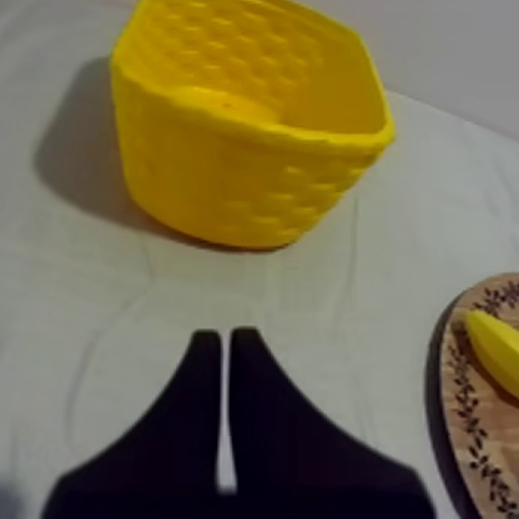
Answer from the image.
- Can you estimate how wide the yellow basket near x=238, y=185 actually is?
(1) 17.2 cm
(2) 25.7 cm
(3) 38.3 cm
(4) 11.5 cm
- 1
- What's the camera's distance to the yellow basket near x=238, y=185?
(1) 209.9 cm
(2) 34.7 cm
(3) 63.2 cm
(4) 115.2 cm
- 2
